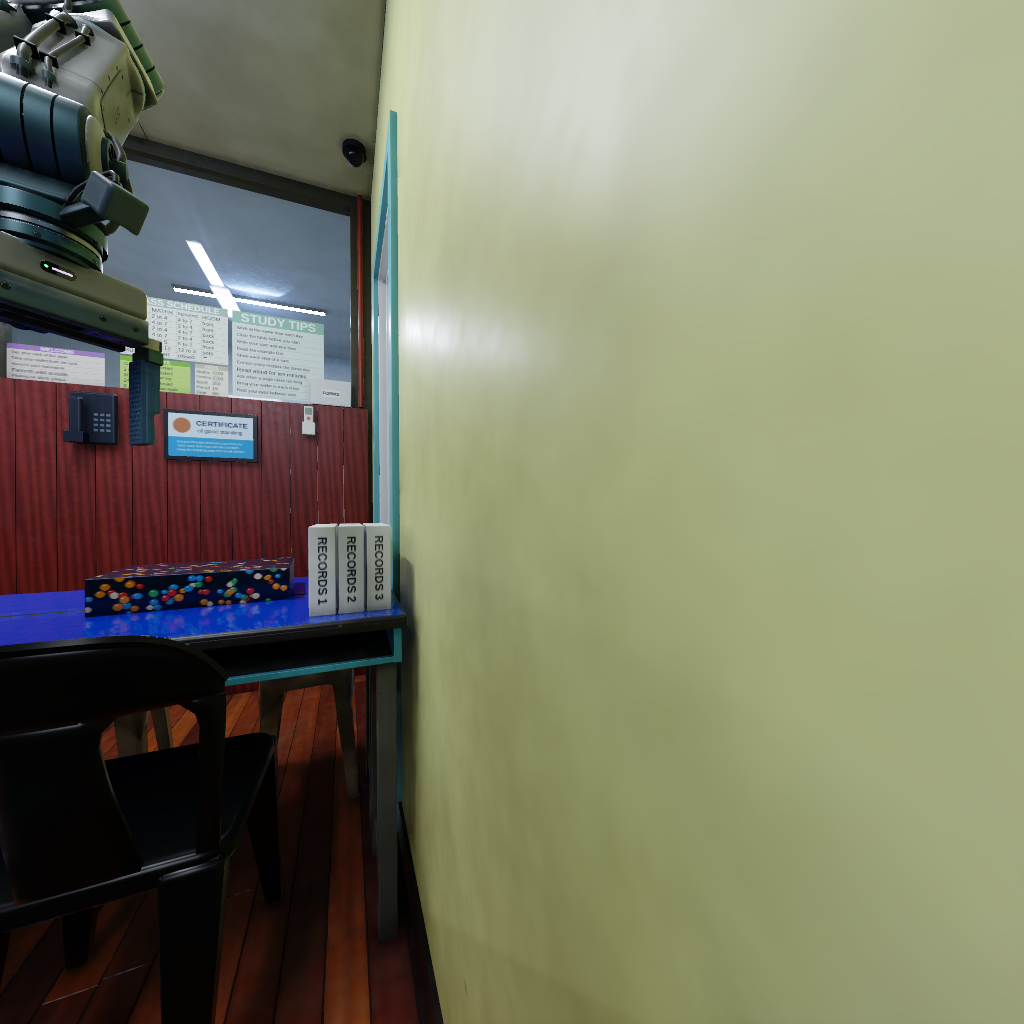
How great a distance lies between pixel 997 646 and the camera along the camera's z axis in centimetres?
9.9

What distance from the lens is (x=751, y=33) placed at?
0.518 ft

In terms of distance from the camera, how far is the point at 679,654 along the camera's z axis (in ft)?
0.636

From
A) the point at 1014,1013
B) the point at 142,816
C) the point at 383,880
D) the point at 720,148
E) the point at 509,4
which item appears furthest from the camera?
the point at 383,880

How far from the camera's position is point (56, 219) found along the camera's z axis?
290mm

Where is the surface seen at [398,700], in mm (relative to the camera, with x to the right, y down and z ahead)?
(-345, 573, 1213)

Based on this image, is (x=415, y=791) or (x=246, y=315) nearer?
(x=415, y=791)

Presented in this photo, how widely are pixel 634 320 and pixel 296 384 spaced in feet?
8.451

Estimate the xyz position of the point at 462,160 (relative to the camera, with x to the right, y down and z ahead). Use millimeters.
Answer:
(-68, -480, 545)

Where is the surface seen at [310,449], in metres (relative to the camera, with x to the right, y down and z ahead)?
(-1.165, -0.361, 2.308)

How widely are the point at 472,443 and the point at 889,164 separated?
16.71 inches

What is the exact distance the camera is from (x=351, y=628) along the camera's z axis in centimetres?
85.6

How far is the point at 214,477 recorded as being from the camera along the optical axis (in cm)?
213.2

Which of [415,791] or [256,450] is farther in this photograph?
[256,450]

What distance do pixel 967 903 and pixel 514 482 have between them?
0.329 metres

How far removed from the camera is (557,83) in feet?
0.989

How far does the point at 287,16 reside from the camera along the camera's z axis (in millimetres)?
1543

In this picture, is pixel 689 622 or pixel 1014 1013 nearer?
pixel 1014 1013

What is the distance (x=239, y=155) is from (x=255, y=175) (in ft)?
0.319

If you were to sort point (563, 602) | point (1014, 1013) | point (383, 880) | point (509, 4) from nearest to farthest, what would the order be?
point (1014, 1013) → point (563, 602) → point (509, 4) → point (383, 880)

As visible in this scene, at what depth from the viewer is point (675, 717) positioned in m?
0.196

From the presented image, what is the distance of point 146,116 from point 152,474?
5.653 feet

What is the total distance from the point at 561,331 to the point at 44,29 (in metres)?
0.523
